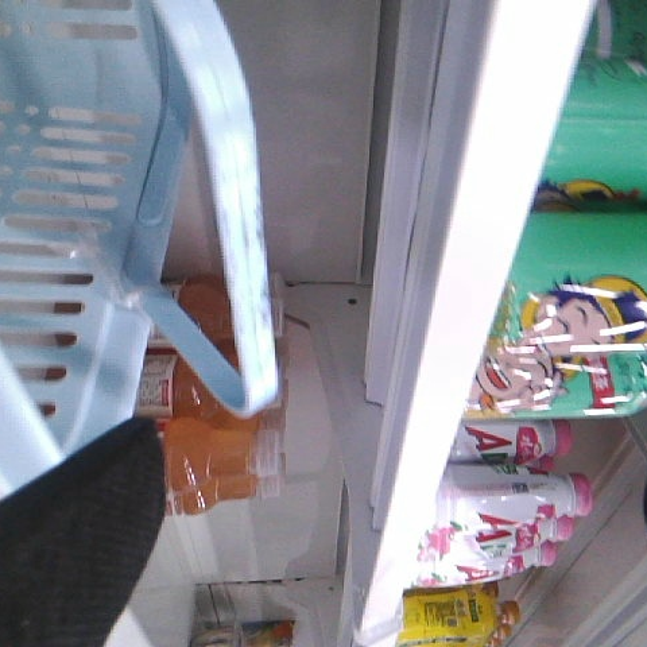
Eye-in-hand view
Q: Current distance from fingertips to the light blue basket?
A: My estimate: 14.7 inches.
Q: How far do the arm's fingertips sit from the handle at (196, 30)?
A: Approximately 4.2 inches.
